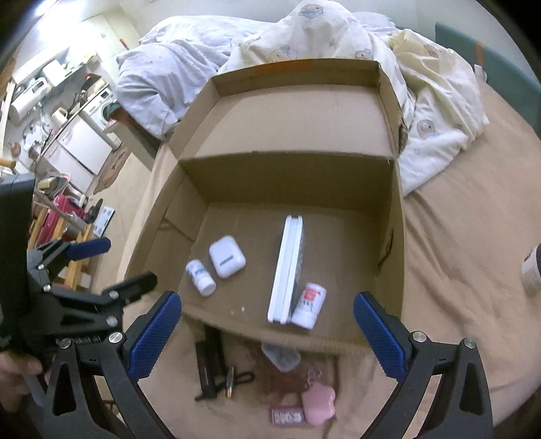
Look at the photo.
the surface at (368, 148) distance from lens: 19 cm
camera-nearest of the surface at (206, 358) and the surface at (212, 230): The surface at (206, 358)
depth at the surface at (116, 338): 6 cm
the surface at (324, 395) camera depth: 16 cm
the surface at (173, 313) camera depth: 9 cm
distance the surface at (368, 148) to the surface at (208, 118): 25 cm
